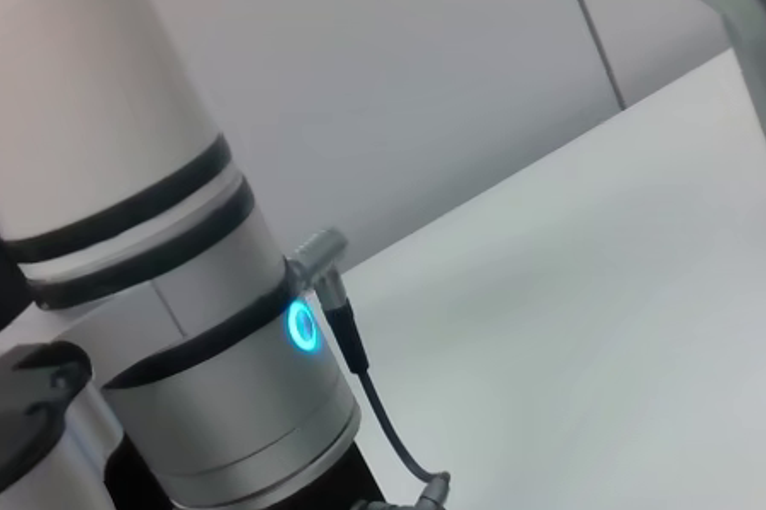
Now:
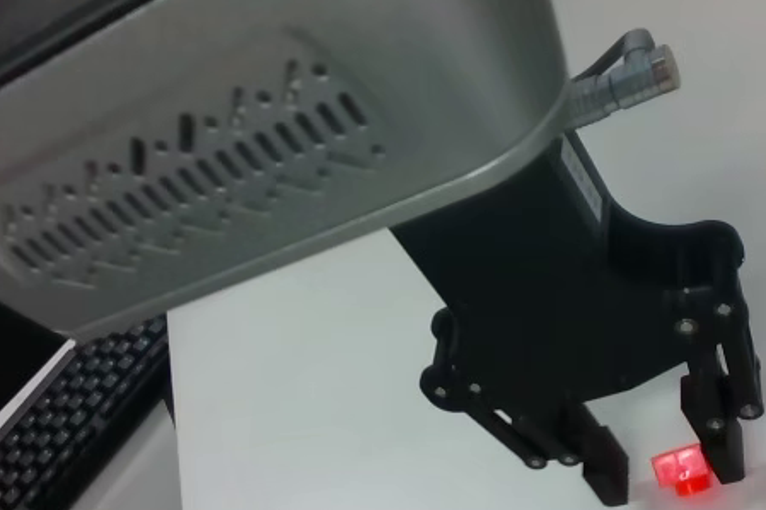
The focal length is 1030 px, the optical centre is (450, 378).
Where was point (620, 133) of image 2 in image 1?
[618, 430]
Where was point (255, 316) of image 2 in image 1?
out of view
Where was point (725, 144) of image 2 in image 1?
[713, 444]
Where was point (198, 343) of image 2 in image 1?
out of view
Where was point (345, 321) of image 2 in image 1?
out of view
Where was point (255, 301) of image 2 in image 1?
out of view
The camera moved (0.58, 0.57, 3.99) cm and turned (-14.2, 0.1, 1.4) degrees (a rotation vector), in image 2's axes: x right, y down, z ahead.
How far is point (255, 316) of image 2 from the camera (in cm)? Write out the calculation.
Same point in image 1: out of view, so can't triangulate
Estimated depth ~ 47.3 cm
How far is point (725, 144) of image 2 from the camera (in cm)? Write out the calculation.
Same point in image 1: (713, 444)
Lens distortion: small
Without the rotation = (713, 444) rotated by (14.2, -0.1, -1.4) degrees = (714, 180)
Shift in y = 180 - 144 = 36 px
Pixels from centre = 180 - 378 = -198 px
Depth = (focal length * move down - pixels from centre * move ahead) / shift = (1030 * 0.57 - (-198) * 3.99) / 36 = (587.1 - (-790.02)) / 36 = 1377.12 / 36 = 38.3 cm
